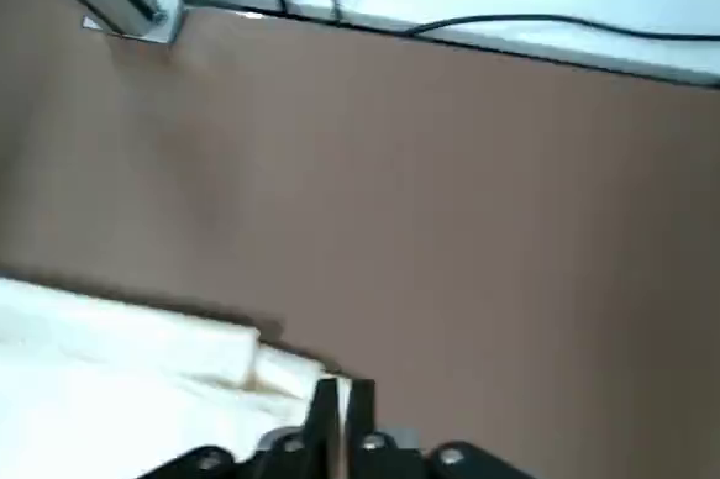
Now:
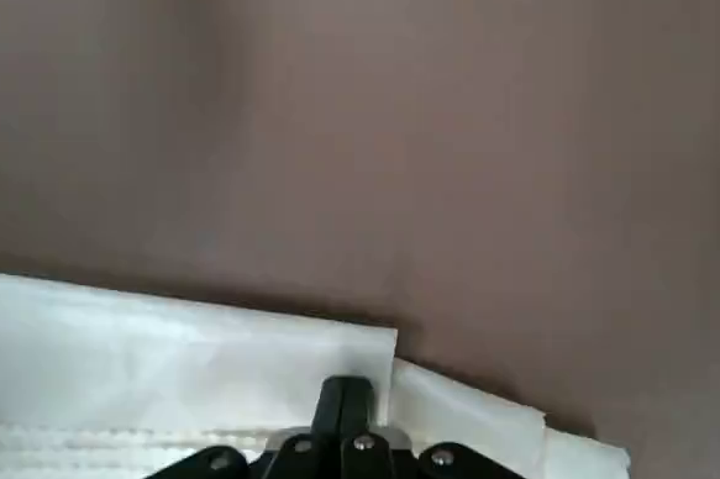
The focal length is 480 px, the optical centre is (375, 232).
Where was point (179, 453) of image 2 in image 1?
[162, 381]
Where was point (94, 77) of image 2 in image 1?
[133, 198]
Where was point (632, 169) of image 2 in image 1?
[375, 262]
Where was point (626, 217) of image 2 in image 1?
[370, 284]
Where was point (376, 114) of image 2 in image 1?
[264, 228]
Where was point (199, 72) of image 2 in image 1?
[184, 200]
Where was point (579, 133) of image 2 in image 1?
[353, 244]
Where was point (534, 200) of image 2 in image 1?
[331, 273]
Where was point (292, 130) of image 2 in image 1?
[226, 232]
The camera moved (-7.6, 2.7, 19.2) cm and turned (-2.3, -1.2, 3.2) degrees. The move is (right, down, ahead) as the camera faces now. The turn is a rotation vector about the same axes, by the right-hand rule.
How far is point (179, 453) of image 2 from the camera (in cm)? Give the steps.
Same point in image 1: (162, 381)
Lens distortion: small
Without the rotation = (162, 381) rotated by (2.3, 1.2, -3.2) degrees = (184, 370)
Disparity in y = 370 - 453 = -83 px
Pixels from centre = 370 - 232 = 138 px
Depth = (focal length · move down - pixels from centre · move ahead) / disparity = (480 · 2.7 - 138 · 19.2) / (-83) = (1296 - 2649.6) / (-83) = -1353.6 / (-83) = 16.3 cm
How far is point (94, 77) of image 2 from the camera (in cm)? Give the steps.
Same point in image 1: (133, 198)
Lens distortion: small
Without the rotation = (133, 198) rotated by (2.3, 1.2, -3.2) degrees = (143, 192)
Disparity in y = 192 - 77 = 115 px
Pixels from centre = 192 - 232 = -40 px
Depth = (focal length · move down - pixels from centre · move ahead) / disparity = (480 · 2.7 - (-40) · 19.2) / 115 = (1296 - (-768)) / 115 = 2064 / 115 = 17.9 cm
